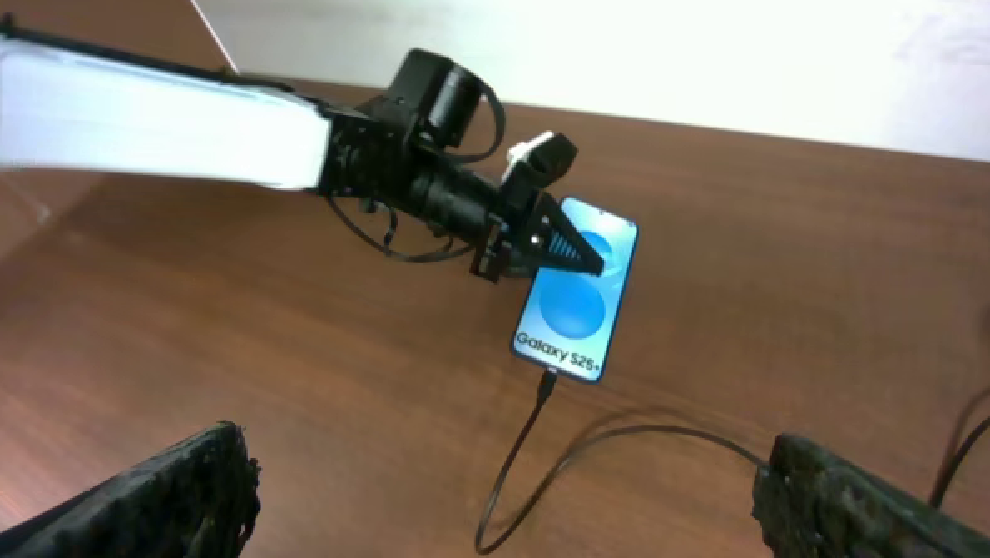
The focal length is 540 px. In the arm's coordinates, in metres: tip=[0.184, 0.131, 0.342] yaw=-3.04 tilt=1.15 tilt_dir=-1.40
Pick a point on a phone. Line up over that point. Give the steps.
Phone: pixel (561, 338)
Spot straight below the gripper: below the picture
Error right in the picture: about -0.007 m
Error up in the picture: about 0.196 m
Picture right, in the arm's axes = (cos(yaw), sin(yaw)) = (cos(-3.04), sin(-3.04)) = (-0.995, -0.101)
Picture up, in the arm's axes = (-sin(yaw), cos(yaw)) = (0.101, -0.995)
Move = error right * picture right + error up * picture up = -0.007 * (-0.995, -0.101) + 0.196 * (0.101, -0.995) = (0.027, -0.194) m
Goal = tip + move = (0.184, 0.131) + (0.027, -0.194) = (0.211, -0.063) m
Distance to move = sqrt(0.027^2 + (-0.194)^2) = 0.196 m
Lined up before the move (within 0.02 m)? 0.196 >= 0.02, so no
